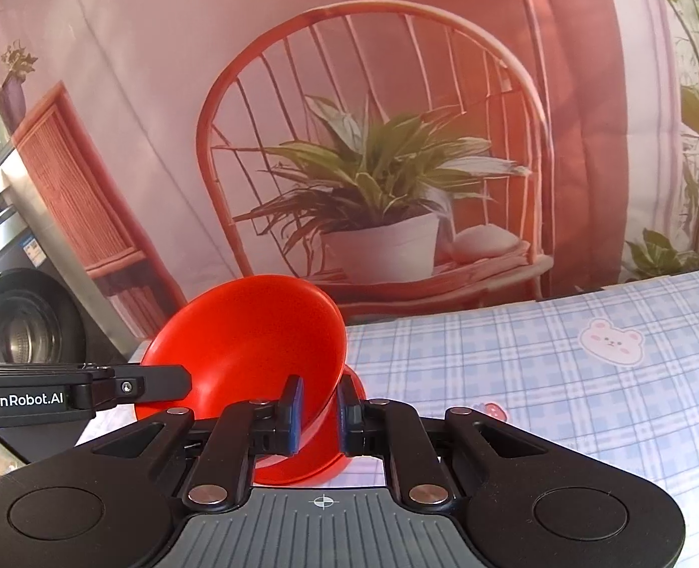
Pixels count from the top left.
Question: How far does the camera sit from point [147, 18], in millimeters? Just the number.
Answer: 300

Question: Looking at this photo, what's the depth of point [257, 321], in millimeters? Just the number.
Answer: 198

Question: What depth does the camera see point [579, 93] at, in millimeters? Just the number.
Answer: 311

